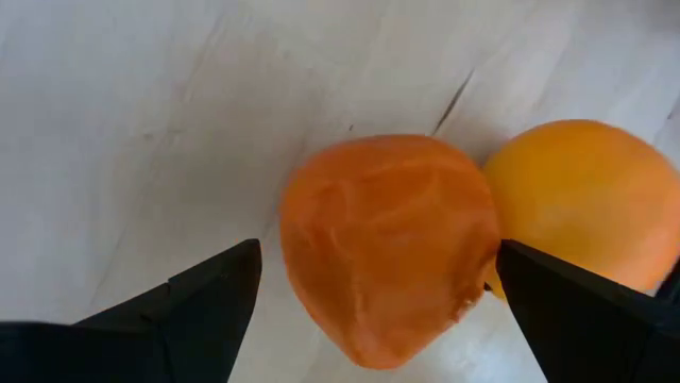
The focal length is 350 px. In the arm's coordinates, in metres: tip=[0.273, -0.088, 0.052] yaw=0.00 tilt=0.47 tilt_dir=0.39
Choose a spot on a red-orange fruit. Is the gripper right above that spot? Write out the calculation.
Red-orange fruit: at (388, 245)
Spot straight below the gripper: (374, 254)
Gap right in the picture ≈ -0.005 m (measured in the arm's xy plane; from this camera angle, the point appears right of the landing spot)
Gap up in the picture ≈ 0.009 m
Picture right, in the arm's axes = (cos(yaw), sin(yaw)) = (cos(0.00), sin(0.00)) = (1.000, 0.000)
Picture up, in the arm's axes = (-sin(yaw), cos(yaw)) = (0.000, 1.000)
Move = gap right × picture right + gap up × picture up = -0.005 × (1.000, 0.000) + 0.009 × (0.000, 1.000) = (-0.005, 0.009) m
Goal = tip + move = (0.273, -0.088) + (-0.005, 0.009) = (0.268, -0.079) m
Distance to move = √((-0.005)² + 0.009²) = 0.010 m
Lined up (within 0.02 m)? 0.010 < 0.02, so yes
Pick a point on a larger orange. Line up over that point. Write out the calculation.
Larger orange: at (584, 212)
Spot straight below the gripper: (374, 254)
Gap right in the picture ≈ 0.077 m
Gap up in the picture ≈ 0.010 m
Picture right, in the arm's axes = (cos(yaw), sin(yaw)) = (cos(0.00), sin(0.00)) = (1.000, 0.000)
Picture up, in the arm's axes = (-sin(yaw), cos(yaw)) = (0.000, 1.000)
Move = gap right × picture right + gap up × picture up = 0.077 × (1.000, 0.000) + 0.010 × (0.000, 1.000) = (0.077, 0.010) m
Goal = tip + move = (0.273, -0.088) + (0.077, 0.010) = (0.350, -0.078) m
Distance to move = √(0.077² + 0.010²) = 0.078 m
Lined up before moving (within 0.02 m)? 0.078 ≥ 0.02, so no
